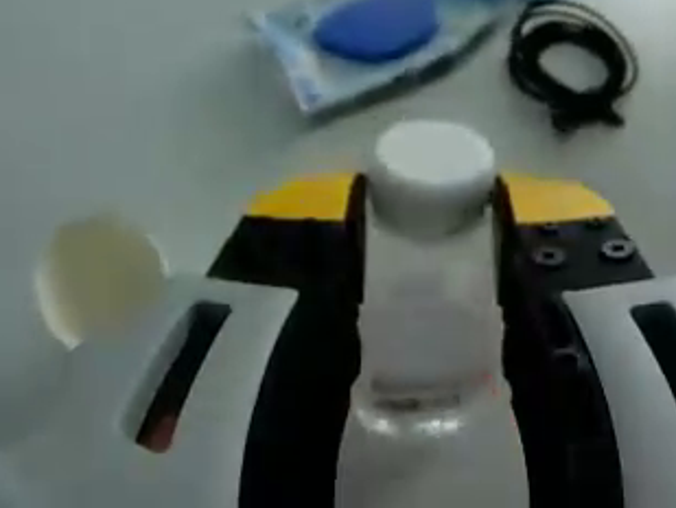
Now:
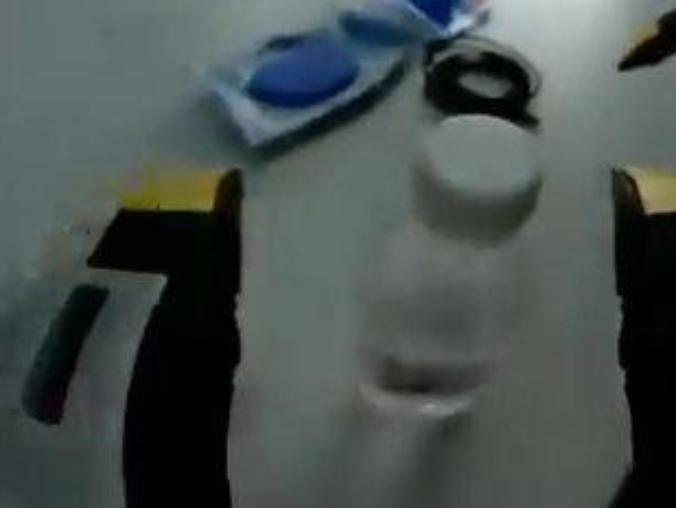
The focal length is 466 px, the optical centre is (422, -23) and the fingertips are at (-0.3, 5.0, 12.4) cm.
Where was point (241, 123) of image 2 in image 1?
[295, 85]
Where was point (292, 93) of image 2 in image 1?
[359, 49]
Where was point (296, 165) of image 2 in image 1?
[344, 133]
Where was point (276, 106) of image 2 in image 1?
[341, 60]
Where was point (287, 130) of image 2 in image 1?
[346, 96]
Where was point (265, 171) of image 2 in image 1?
[309, 138]
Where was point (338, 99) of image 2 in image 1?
[409, 63]
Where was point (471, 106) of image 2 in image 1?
[549, 92]
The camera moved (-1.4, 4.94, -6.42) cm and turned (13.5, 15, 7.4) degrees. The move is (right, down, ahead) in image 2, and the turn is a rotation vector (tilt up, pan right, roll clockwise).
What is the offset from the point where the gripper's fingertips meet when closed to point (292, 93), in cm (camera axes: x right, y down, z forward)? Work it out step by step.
Match in image 1: (359, 49)
Lens distortion: small
With the camera's turn undone = (359, 49) rotated by (-13.5, -15, -7.4) degrees = (237, 196)
Parallax in y = 196 - 93 = 103 px
Pixels from centre = 196 - (-23) = 219 px
Depth = (focal length × move down - pixels from centre × move ahead) / parallax = (466 × 4.94 - 219 × (-6.42)) / 103 = (2302.04 - (-1405.98)) / 103 = 3708.02 / 103 = 36.0 cm
Right of the camera ≈ -10.6 cm
Down from the camera ≈ 9.4 cm
Offset = (right, down, depth) - fingertips = (-10.6, 9.4, 36.0) - (-0.3, 5.0, 12.4) = (-10.3, 4.4, 23.6) cm
Between the fingers? no
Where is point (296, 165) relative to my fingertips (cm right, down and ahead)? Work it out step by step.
Match in image 1: (344, 133)
Lens distortion: significant, but it mostly cancels in the depth
With the camera's turn undone = (344, 133) rotated by (-13.5, -15, -7.4) degrees = (224, 309)
Parallax in y = 309 - 165 = 144 px
Pixels from centre = 309 - (-23) = 332 px
Depth = (focal length × move down - pixels from centre × move ahead) / parallax = (466 × 4.94 - 332 × (-6.42)) / 144 = (2302.04 - (-2131.44)) / 144 = 4433.48 / 144 = 30.8 cm
Right of the camera ≈ -9.1 cm
Down from the camera ≈ 13.5 cm
Offset = (right, down, depth) - fingertips = (-9.1, 13.5, 30.8) - (-0.3, 5.0, 12.4) = (-8.8, 8.5, 18.4) cm
Between the fingers? no
